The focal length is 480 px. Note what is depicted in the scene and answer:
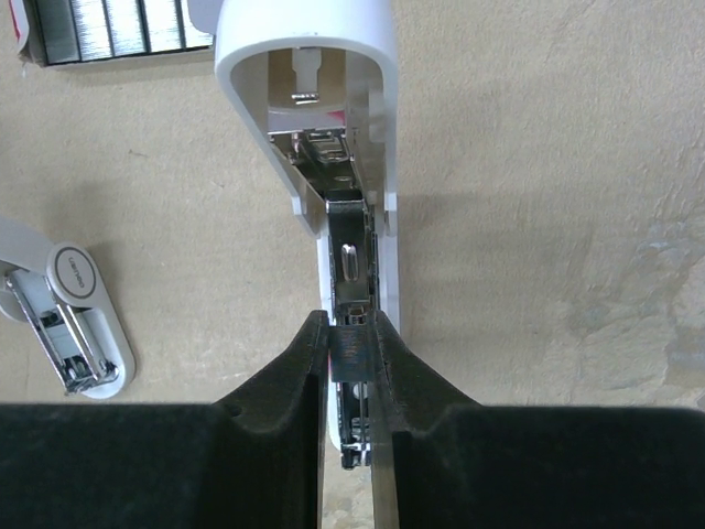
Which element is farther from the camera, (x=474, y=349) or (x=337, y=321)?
(x=474, y=349)

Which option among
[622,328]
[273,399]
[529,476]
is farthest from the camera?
[622,328]

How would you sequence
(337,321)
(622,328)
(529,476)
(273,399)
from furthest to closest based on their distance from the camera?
(622,328)
(337,321)
(273,399)
(529,476)

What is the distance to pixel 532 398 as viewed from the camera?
19.1cm

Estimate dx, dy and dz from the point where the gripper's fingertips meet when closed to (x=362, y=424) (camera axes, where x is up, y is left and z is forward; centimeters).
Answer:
(-3.7, -0.5, 1.3)

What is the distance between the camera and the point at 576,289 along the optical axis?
18.1 centimetres

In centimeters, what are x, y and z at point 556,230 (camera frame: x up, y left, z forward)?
(1.2, -7.6, 17.8)

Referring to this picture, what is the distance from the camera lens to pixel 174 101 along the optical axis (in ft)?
0.599

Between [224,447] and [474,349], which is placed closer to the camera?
[224,447]

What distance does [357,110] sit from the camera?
0.281 feet

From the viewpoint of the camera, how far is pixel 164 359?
0.202 metres

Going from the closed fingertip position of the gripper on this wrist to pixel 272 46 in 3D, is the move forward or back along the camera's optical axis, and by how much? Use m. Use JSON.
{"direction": "back", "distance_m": 0.079}

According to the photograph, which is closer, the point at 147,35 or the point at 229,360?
the point at 147,35

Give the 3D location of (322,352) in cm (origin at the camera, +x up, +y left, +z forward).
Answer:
(-2.0, 0.7, 10.9)

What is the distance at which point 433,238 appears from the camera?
18.3cm

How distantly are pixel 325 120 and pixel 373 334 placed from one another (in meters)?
0.059

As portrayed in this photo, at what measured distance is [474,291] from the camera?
18.5 cm

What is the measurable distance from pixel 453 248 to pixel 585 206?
0.050 metres

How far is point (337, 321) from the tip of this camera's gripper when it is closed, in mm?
7

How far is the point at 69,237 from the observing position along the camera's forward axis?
196 millimetres

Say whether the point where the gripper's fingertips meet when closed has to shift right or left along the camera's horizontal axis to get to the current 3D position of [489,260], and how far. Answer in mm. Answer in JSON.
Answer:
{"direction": "right", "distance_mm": 53}

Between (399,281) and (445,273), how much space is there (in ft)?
0.059

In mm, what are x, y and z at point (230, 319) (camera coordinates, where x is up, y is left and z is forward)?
(-22, 50, 196)

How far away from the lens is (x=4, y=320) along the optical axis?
0.676 feet

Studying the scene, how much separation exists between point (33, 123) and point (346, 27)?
0.174 m

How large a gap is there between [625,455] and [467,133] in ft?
0.515

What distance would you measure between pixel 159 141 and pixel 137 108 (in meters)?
0.015
